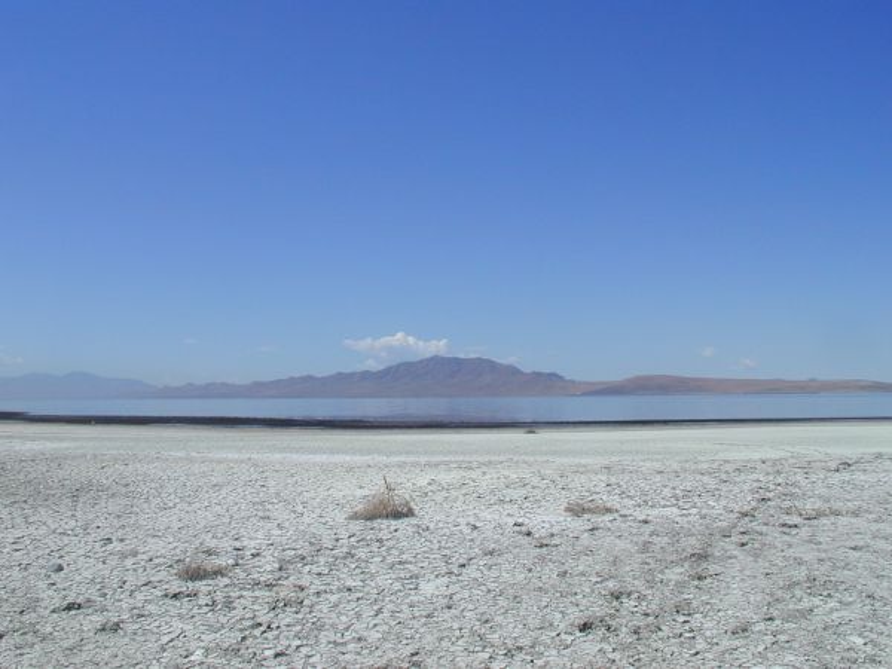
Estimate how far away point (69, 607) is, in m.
8.000
